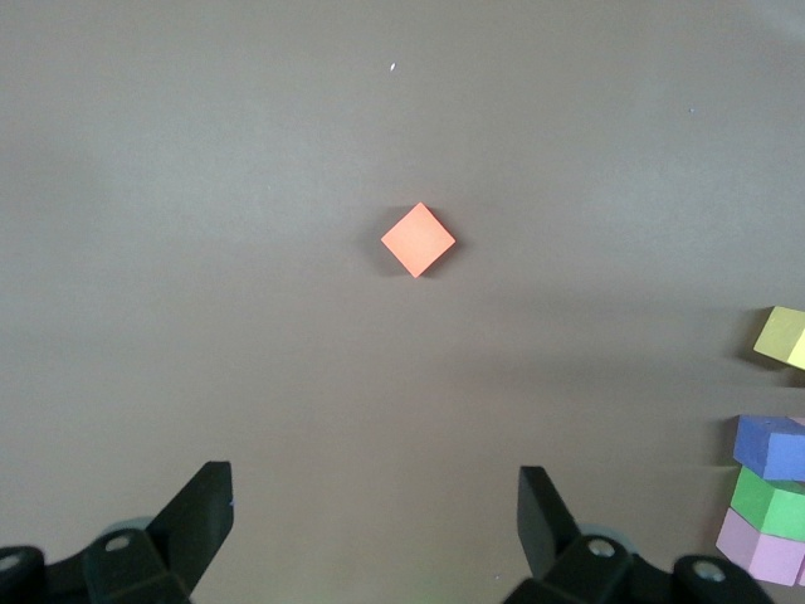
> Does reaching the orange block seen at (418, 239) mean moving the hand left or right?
Right, that's it.
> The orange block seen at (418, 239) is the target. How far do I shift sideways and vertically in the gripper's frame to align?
Move 2.3 cm to the right and 10.4 cm up.
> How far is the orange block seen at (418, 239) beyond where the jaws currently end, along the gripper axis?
Approx. 39.7 cm.
